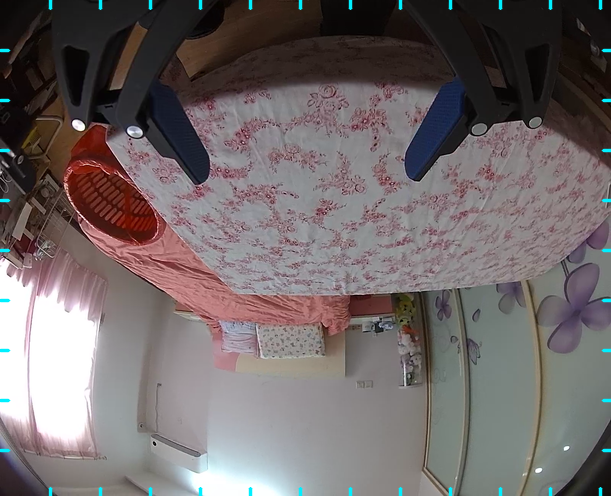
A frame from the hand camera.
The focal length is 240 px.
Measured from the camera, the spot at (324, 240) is 16.6 inches away.
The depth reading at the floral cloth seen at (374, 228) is 15.2 inches.
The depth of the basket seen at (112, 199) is 17.9 inches.
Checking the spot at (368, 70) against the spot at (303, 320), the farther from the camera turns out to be the spot at (303, 320).
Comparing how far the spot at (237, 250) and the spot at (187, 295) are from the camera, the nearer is the spot at (237, 250).
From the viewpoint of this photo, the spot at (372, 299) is 83.7 inches away.
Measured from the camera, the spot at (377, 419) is 73.4 inches away.
